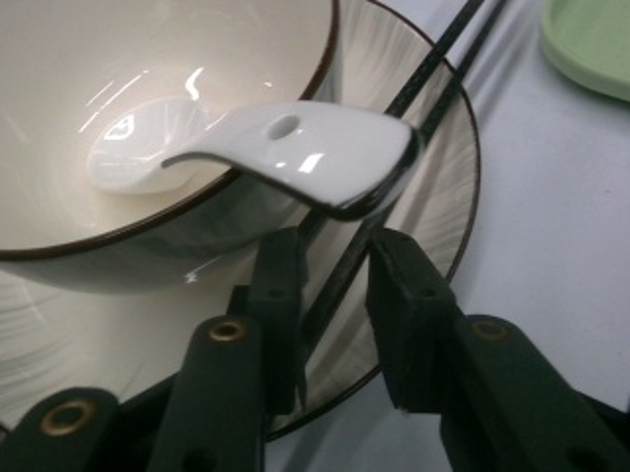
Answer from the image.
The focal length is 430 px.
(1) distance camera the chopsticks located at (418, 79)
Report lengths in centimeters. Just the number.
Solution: 14.5
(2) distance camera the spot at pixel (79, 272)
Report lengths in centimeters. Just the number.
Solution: 8.3
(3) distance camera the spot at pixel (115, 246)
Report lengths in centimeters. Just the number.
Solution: 7.6
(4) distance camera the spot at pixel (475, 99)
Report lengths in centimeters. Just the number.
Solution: 17.1
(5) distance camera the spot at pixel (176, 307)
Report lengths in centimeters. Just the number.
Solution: 14.0
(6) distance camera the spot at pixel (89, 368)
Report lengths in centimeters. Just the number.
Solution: 13.0
